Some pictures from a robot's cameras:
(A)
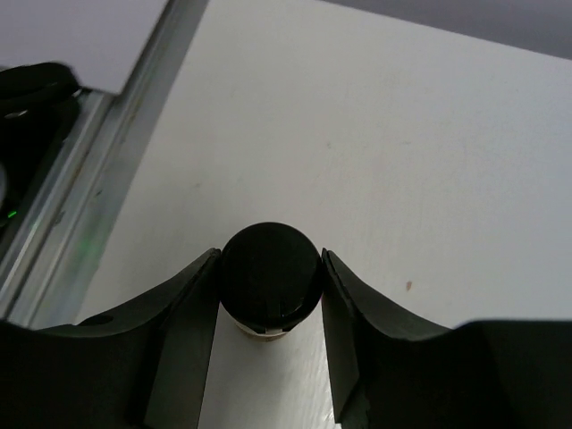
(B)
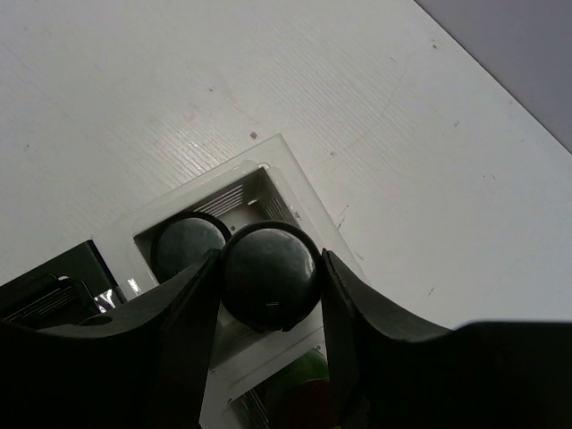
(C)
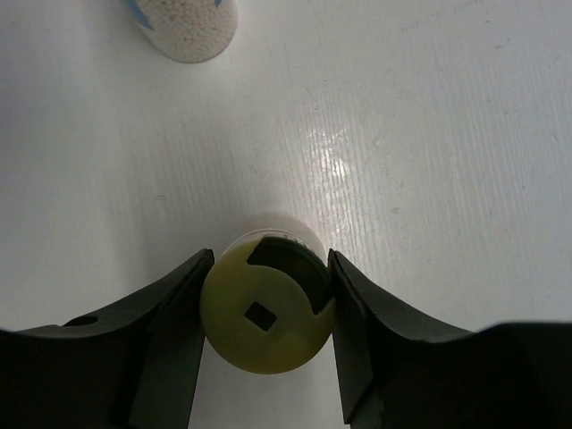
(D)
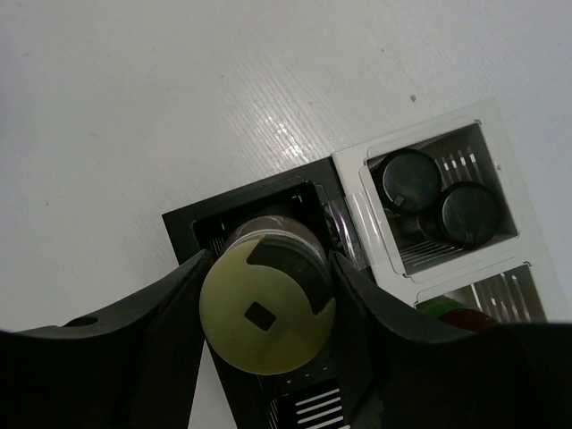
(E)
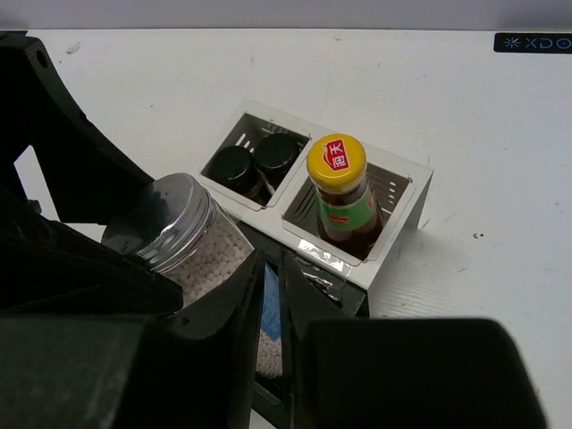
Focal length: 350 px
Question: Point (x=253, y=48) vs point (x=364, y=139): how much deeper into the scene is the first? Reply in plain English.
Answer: By about 4.2in.

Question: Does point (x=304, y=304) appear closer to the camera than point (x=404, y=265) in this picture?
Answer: yep

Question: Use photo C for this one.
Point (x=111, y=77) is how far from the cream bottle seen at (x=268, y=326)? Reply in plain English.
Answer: They're about 7.8in apart.

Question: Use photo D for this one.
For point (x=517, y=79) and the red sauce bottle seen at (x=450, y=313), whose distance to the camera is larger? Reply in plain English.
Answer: Looks like point (x=517, y=79).

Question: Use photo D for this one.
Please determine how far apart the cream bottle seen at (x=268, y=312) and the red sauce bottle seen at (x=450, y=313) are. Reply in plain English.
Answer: approx 6.4in

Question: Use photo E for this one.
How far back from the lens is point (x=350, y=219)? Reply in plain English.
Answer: The camera is 9.1in from point (x=350, y=219).

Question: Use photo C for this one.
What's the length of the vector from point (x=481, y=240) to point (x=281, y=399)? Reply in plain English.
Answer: 6.6in or so.

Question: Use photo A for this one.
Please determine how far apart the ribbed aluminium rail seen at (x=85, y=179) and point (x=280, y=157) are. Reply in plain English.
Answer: About 5.8in apart.

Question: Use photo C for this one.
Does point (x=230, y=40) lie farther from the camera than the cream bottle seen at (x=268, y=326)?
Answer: yep

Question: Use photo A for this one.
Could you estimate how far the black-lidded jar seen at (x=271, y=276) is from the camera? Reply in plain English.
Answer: 5.0in from the camera.

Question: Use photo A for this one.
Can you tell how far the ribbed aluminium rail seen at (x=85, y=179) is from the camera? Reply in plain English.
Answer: 10.2in or so.

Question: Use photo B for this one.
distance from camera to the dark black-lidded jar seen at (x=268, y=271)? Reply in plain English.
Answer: About 5.1in from the camera.

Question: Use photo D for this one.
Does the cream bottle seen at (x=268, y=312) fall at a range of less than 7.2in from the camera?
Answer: yep

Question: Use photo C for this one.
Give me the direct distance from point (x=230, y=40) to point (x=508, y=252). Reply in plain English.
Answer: It comes to 9.0in.

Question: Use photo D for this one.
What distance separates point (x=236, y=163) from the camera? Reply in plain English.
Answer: Its depth is about 13.3in.

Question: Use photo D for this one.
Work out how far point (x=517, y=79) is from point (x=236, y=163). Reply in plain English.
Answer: Estimated: 11.5in.

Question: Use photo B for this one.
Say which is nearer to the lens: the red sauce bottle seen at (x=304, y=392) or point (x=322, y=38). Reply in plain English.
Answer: The red sauce bottle seen at (x=304, y=392), I think.

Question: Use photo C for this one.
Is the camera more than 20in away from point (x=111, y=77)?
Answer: nope

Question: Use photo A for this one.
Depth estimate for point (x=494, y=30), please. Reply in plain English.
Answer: 14.2in, roughly.

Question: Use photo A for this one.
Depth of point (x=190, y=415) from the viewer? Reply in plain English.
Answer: The camera is 3.9in from point (x=190, y=415).

